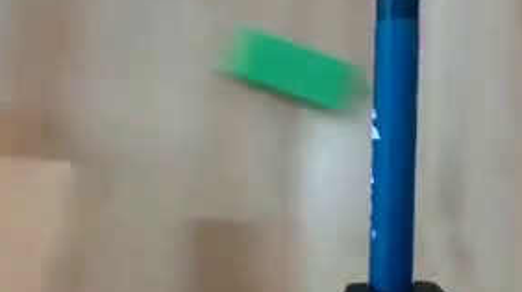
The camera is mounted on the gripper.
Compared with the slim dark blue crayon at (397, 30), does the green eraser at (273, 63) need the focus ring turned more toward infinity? Yes
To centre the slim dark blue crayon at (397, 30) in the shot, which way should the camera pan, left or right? Right
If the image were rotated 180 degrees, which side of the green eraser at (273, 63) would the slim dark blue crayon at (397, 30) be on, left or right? Left
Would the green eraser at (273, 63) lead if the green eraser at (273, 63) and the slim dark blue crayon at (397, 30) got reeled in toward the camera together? No
